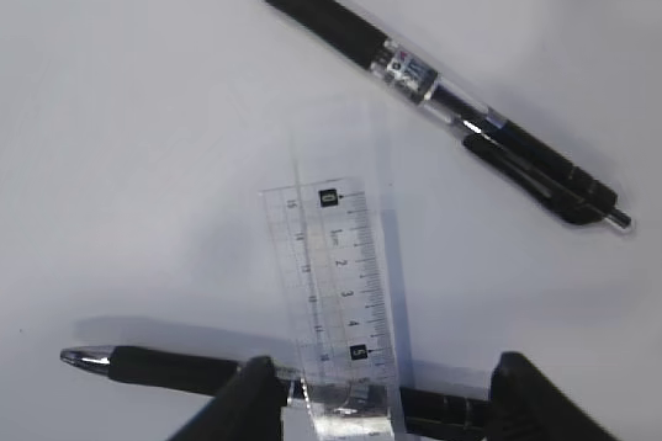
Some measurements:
Wrist-cam up/down from the gripper's centerline toward the pen barrel at pixel [358, 40]: up
left/right shift for the pen barrel at pixel [358, 40]: left: 0.5 cm
the pen barrel at pixel [358, 40] observed depth: 17.4 cm
the ruler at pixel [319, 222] offset from gripper (L/R): left: 1.7 cm
